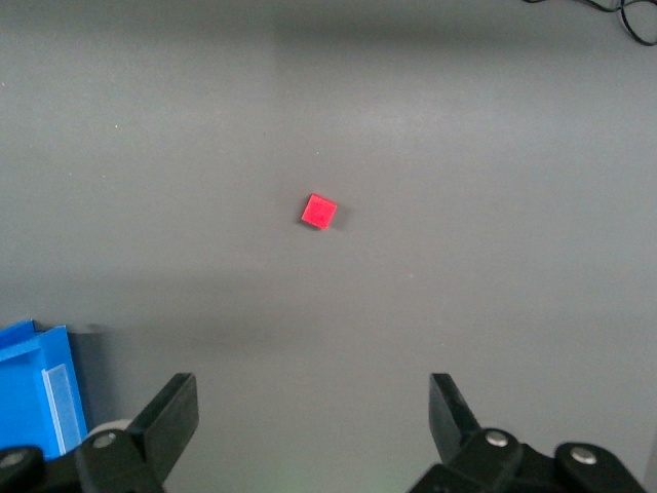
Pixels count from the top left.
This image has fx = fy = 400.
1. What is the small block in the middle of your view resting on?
A plain grey surface
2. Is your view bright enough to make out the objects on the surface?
Yes, the lighting is soft but bright enough to see the objects clearly.
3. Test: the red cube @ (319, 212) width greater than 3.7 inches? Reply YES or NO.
NO.
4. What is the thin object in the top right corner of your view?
It looks like a black cable, partly curled into a loop.
